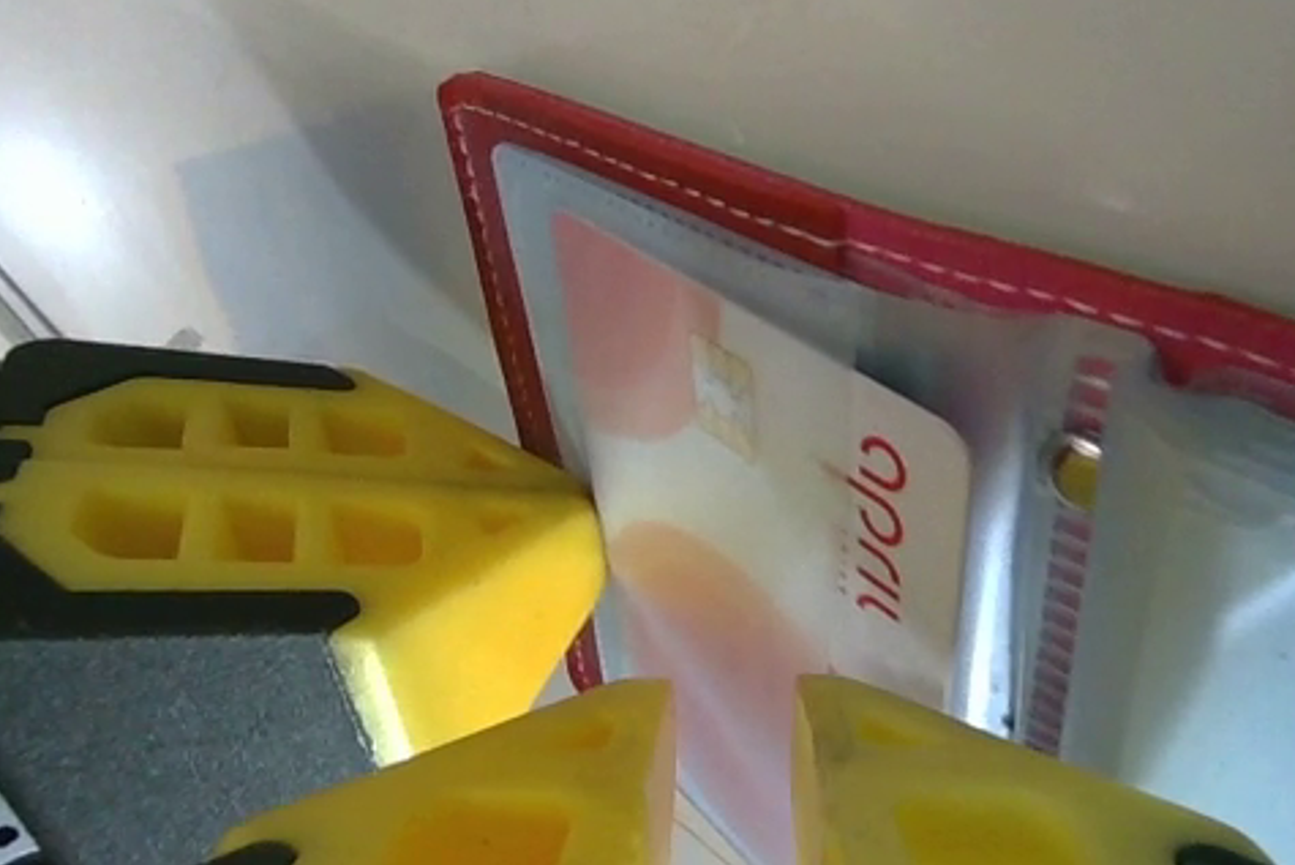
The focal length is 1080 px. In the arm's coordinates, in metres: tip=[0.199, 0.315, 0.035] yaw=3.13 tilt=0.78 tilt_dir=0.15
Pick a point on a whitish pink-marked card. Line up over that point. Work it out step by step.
Whitish pink-marked card: at (794, 528)
Spot straight below the gripper: (847, 633)
Offset right in the picture ≈ -0.007 m
Offset up in the picture ≈ 0.009 m
Picture right, in the arm's axes = (cos(yaw), sin(yaw)) = (cos(3.13), sin(3.13)) = (-1.000, 0.012)
Picture up, in the arm's axes = (-sin(yaw), cos(yaw)) = (-0.012, -1.000)
Move = offset right * picture right + offset up * picture up = -0.007 * (-1.000, 0.012) + 0.009 * (-0.012, -1.000) = (0.007, -0.009) m
Goal = tip + move = (0.199, 0.315) + (0.007, -0.009) = (0.206, 0.306) m
Distance to move = sqrt(0.007^2 + (-0.009)^2) = 0.011 m
Lined up already (within 0.02 m)? 0.011 < 0.02, so yes
